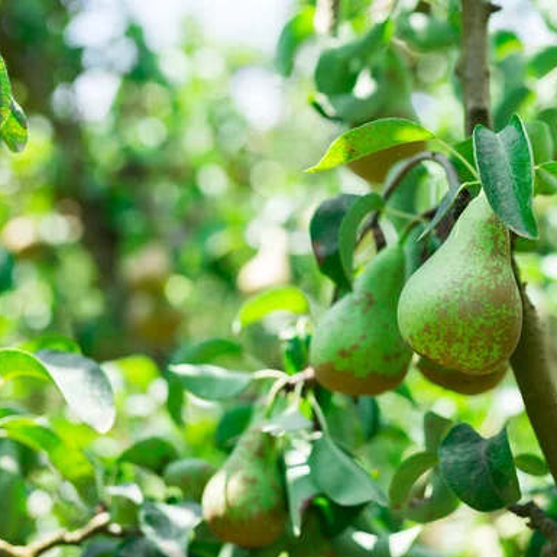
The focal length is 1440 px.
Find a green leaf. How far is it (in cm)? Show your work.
Pixel: (371, 141)
Edges: (305, 169), (418, 125)
Apparent size = √((418 - 305)² + (169 - 125)²) = 121 px
Real size ≈ 6.7 cm
Depth = focal length · real size / apparent size = 1440 · 6.7 / 121 = 79.7 cm
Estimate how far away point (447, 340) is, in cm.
74.6
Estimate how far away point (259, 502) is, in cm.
92.2
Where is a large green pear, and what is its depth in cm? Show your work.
Pixel: (465, 297)
Edges: (452, 368), (483, 196)
Apparent size = √((483 - 452)² + (368 - 196)²) = 175 px
Real size ≈ 9.2 cm
Depth = focal length · real size / apparent size = 1440 · 9.2 / 175 = 75.7 cm
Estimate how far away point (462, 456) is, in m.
0.821
